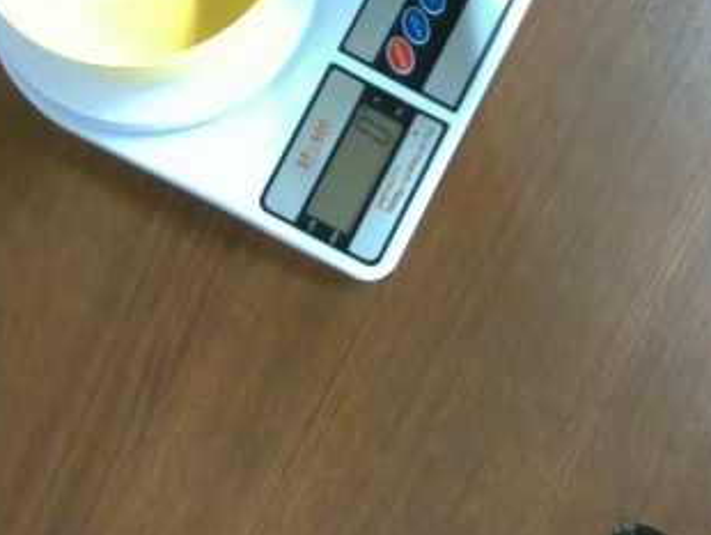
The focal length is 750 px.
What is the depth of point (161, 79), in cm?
27.5
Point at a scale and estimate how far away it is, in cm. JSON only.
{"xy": [306, 141], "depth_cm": 30.7}
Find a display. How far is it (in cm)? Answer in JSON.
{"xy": [368, 145], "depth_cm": 30.8}
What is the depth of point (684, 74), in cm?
32.0
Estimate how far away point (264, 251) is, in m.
0.326
